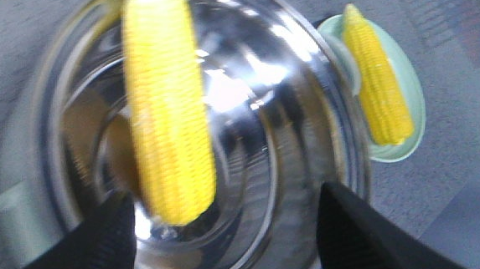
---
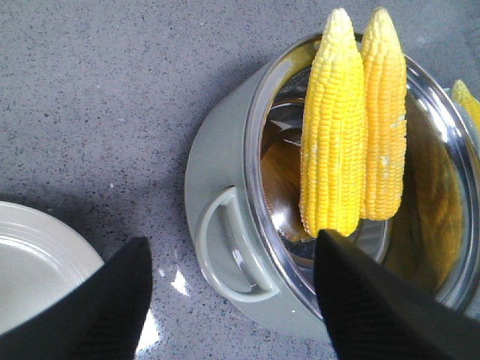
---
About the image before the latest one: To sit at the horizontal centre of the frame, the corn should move left.
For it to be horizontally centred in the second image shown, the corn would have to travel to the left.
